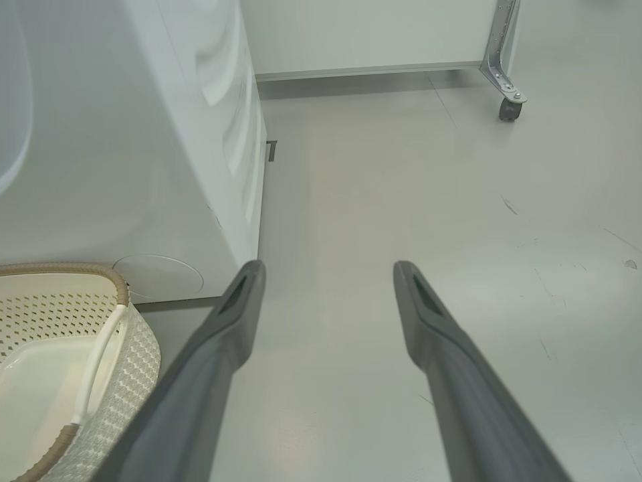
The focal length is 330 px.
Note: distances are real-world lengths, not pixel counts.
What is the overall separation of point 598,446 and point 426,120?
2.231 feet

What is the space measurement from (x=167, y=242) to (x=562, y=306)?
0.501 m

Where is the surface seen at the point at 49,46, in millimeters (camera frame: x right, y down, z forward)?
(-179, -128, 214)

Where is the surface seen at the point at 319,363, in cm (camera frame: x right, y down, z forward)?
(-0.2, 15.2, 39.7)

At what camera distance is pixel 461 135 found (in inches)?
28.65

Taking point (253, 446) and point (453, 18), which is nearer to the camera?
point (253, 446)

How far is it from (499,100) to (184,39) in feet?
2.581

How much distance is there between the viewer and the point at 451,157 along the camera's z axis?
2.219ft

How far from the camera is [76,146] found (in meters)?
0.264

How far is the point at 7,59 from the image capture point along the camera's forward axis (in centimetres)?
22.9

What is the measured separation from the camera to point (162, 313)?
454mm

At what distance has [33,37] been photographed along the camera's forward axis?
210 millimetres

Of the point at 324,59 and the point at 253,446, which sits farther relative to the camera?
the point at 324,59

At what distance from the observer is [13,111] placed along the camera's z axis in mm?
253

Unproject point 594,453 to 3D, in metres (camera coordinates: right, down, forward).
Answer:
(0.279, 0.216, 0.308)

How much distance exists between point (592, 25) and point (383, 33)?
0.955 meters

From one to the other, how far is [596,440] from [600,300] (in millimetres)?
191

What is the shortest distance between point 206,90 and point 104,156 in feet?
0.409

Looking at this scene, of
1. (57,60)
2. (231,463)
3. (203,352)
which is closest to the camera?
(203,352)

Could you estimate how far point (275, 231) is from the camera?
566mm

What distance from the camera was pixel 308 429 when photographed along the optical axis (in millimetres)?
344

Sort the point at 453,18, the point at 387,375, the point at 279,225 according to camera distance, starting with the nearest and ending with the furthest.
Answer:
the point at 387,375 → the point at 279,225 → the point at 453,18
